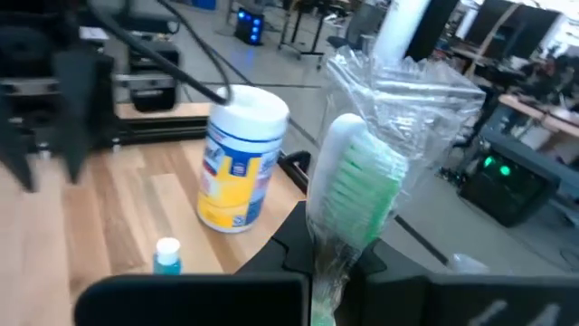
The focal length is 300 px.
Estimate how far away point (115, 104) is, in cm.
21.0
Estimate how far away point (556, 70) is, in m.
2.766
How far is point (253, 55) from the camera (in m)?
4.389
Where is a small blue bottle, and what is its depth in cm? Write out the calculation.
Position in the image: (166, 258)
Endpoints: (154, 256), (178, 256)
Apparent span = 178 - 154 = 24 px
Actual span ≈ 2.7 cm
Depth = focal length * actual span / apparent span = 300 * 2.7 / 24 = 33.8 cm
